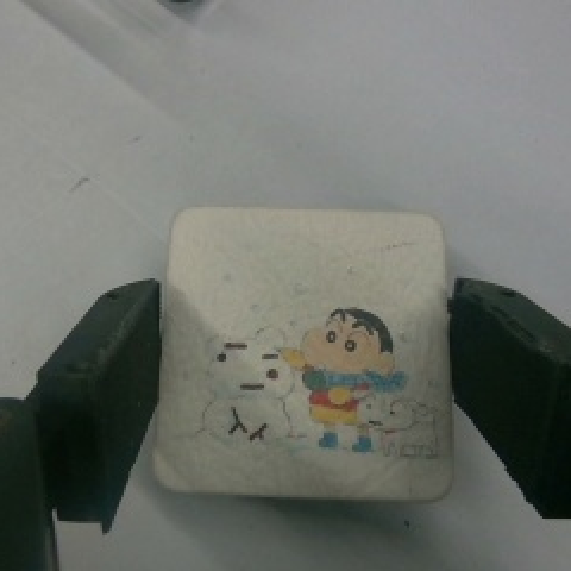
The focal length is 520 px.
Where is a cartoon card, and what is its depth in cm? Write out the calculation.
Location: (305, 408)
Opposite edges: (303, 210), (303, 496)
Span in pixels = 496 − 210 = 286 px
Real span ≈ 5.1 cm
Distance = focal length × real span ÷ span in pixels = 520 × 5.1 ÷ 286 = 9.3 cm
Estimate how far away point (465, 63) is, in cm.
14.3
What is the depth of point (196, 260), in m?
0.098
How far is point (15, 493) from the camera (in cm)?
5.3
